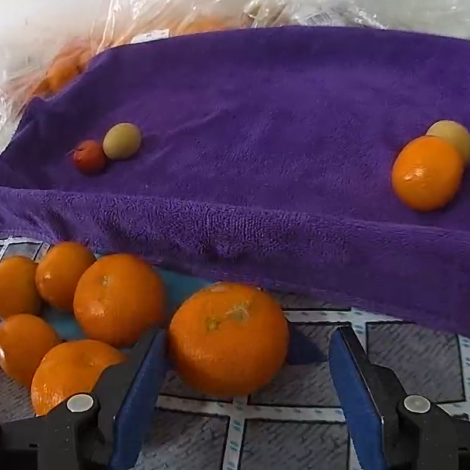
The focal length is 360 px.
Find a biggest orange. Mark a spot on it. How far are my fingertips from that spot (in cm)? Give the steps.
Where the fingertips would meet: pixel (253, 341), depth ≈ 12.9 cm
Biggest orange: pixel (229, 338), depth ≈ 10.8 cm
Ahead = object depth - fingertip depth = 10.8 - 12.9 = -2.1 cm
Right of the fingertips ≈ -0.8 cm
Down from the fingertips ≈ -0.7 cm
Total distance = sqrt(ahead^2 + right^2 + down^2) = sqrt((-2.1)^2 + (-0.8)^2 + (-0.7)^2) = 2.4 cm
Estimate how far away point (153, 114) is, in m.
0.25
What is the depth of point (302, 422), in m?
0.11
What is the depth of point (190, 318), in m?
0.11
